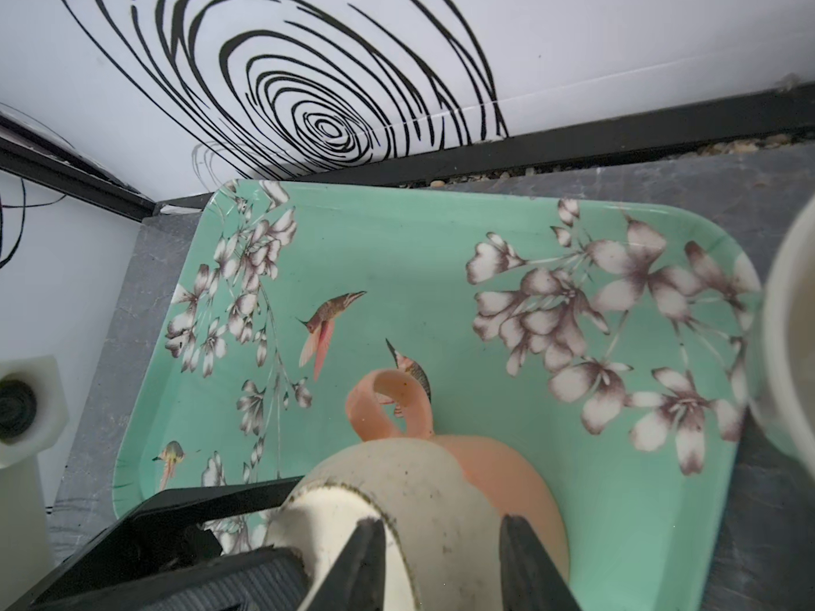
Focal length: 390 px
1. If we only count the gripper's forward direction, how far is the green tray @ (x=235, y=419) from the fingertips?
Along the tool axis, the green tray @ (x=235, y=419) sits beyond the tool tip by 18.0 centimeters.
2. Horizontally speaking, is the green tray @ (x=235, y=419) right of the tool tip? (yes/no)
no
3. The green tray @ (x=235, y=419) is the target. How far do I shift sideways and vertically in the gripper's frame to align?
The sideways and vertical offset from the gripper's axis to the green tray @ (x=235, y=419) is 16.8 centimeters to the left and 12.0 centimeters down.
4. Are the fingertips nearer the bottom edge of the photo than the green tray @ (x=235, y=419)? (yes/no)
Yes.
